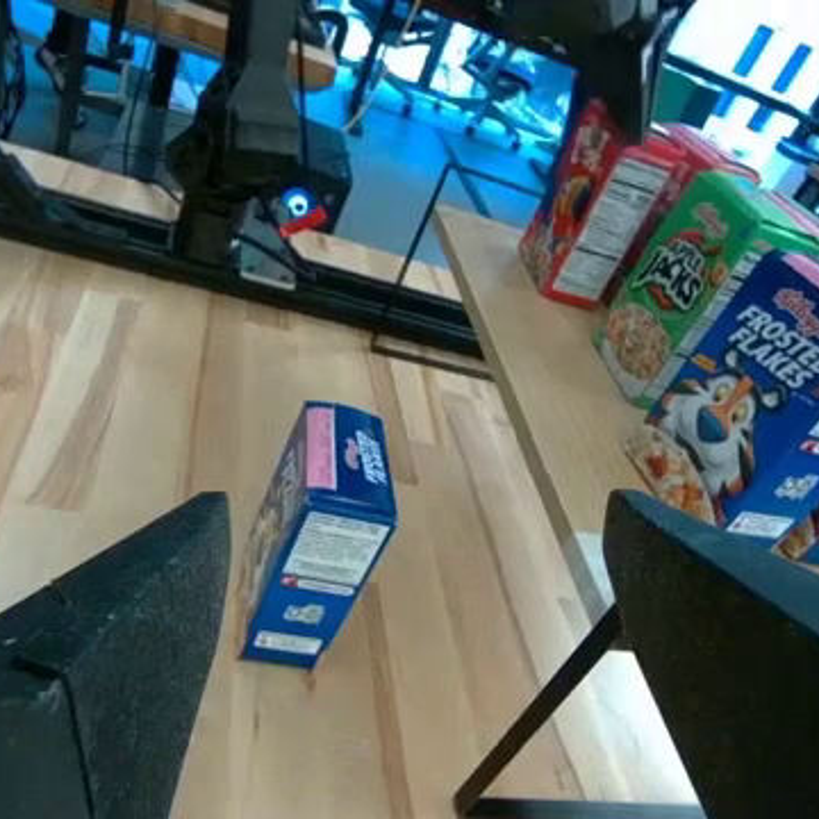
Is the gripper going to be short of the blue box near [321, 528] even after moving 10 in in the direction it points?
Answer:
No.
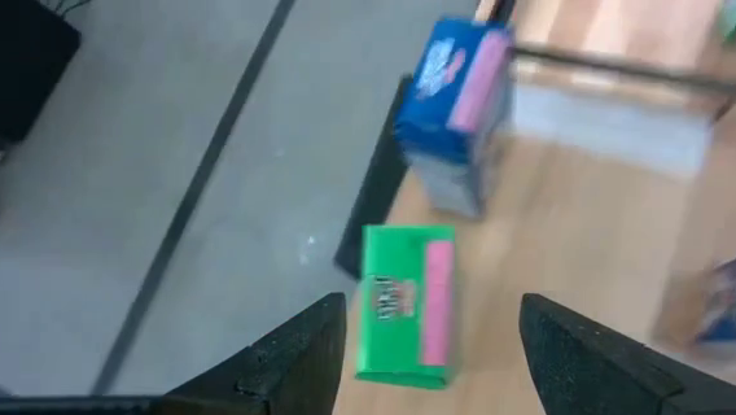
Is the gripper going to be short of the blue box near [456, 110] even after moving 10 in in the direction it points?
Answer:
No.
